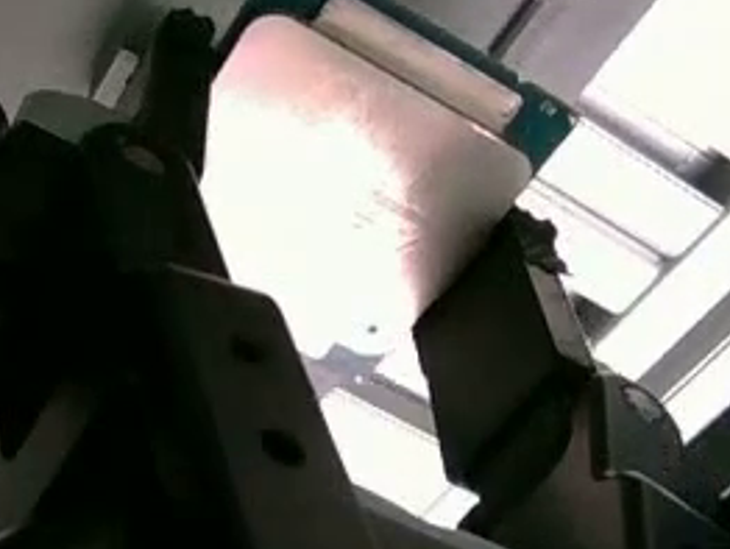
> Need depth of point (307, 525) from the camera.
~73 mm
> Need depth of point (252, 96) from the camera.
~135 mm
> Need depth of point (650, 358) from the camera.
~246 mm
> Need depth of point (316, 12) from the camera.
~132 mm
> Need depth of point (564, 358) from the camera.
~129 mm
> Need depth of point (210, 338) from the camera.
~84 mm
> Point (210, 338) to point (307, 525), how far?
~18 mm
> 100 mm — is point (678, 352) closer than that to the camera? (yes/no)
No
